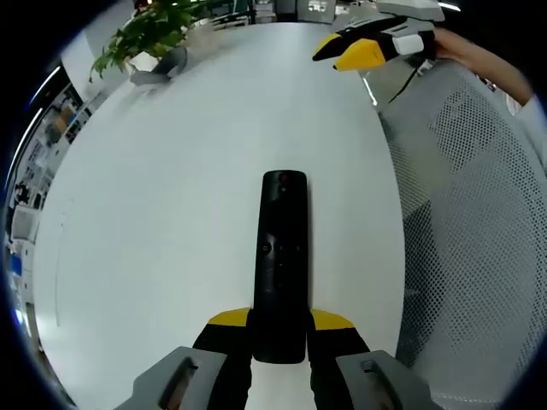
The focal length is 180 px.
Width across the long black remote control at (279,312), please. 3.4 centimeters
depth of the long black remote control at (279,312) 10.4 centimeters
